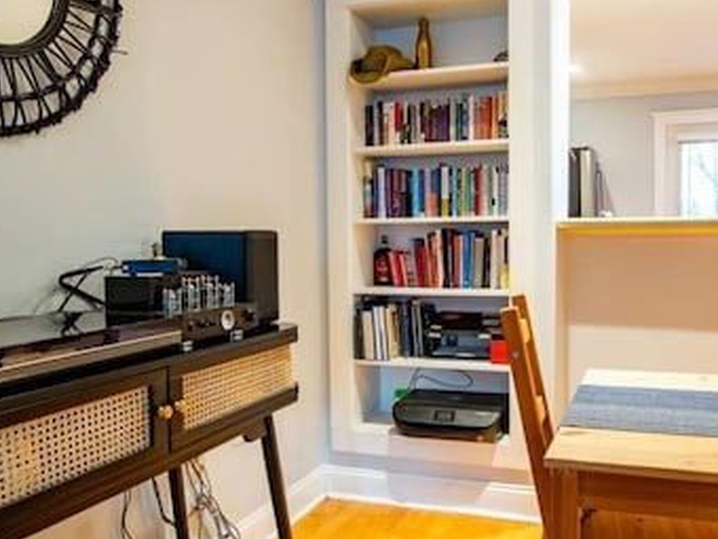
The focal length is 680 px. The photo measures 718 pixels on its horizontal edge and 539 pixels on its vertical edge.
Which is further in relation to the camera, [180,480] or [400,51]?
[400,51]

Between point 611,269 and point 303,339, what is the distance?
1.17 meters

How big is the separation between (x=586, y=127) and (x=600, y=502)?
5133 millimetres

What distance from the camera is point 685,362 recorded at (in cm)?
229

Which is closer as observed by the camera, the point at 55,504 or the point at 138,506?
the point at 55,504

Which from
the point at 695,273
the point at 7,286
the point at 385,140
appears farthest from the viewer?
the point at 385,140

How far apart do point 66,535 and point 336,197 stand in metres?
1.46

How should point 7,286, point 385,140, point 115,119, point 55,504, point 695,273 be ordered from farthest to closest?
point 385,140 > point 695,273 > point 115,119 > point 7,286 > point 55,504

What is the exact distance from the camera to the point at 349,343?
268 centimetres

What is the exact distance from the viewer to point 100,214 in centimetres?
173

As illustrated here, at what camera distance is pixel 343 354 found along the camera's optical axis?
8.83 ft

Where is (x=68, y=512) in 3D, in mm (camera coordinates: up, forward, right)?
(-389, 1160, -458)

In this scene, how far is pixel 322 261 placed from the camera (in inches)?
107

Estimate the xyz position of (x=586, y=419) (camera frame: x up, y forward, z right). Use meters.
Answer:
(-0.30, 1.31, 0.45)

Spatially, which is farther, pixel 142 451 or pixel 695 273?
pixel 695 273

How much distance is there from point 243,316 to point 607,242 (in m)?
1.41

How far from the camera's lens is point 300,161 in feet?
8.45

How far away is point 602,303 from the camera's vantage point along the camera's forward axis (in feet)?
7.94

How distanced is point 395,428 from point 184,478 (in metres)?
0.88

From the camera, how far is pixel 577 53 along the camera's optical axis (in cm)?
464

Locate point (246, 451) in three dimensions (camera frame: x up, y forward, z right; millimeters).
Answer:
(-590, 2283, -357)

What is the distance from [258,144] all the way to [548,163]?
1.00 meters

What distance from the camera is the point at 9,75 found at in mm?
1511
